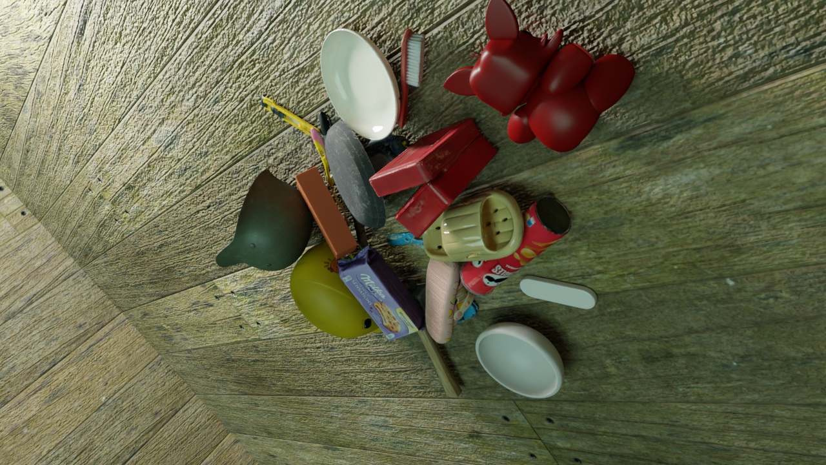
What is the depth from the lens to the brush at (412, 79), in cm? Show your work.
Edge pixels: (408, 28), (401, 128)
Real size across the line of sight ≈ 15.4 cm
Apparent size = √((408 − 401)² + (128 − 28)²) = 100 px
Focal length ≈ 590 px
Distance = focal length × real size ÷ apparent size = 590 × 15.4 ÷ 100 = 90.9 cm
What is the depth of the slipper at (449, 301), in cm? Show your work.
Edge pixels: (446, 262), (444, 344)
Real size across the line of sight ≈ 15.7 cm
Apparent size = √((446 − 444)² + (344 − 262)²) = 82 px
Distance = focal length × real size ÷ apparent size = 590 × 15.7 ÷ 82 = 113.0 cm
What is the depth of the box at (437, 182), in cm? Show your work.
Edge pixels: (397, 221), (492, 144)
Real size across the line of sight ≈ 18.7 cm
Apparent size = √((492 − 397)² + (221 − 144)²) = 122 px
Distance = focal length × real size ÷ apparent size = 590 × 18.7 ÷ 122 = 90.4 cm
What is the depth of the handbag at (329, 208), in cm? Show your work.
Edge pixels: (303, 171), (348, 254)
Real size across the line of sight ≈ 18.9 cm
Apparent size = √((348 − 303)² + (254 − 171)²) = 94 px
Distance = focal length × real size ÷ apparent size = 590 × 18.9 ÷ 94 = 118.6 cm
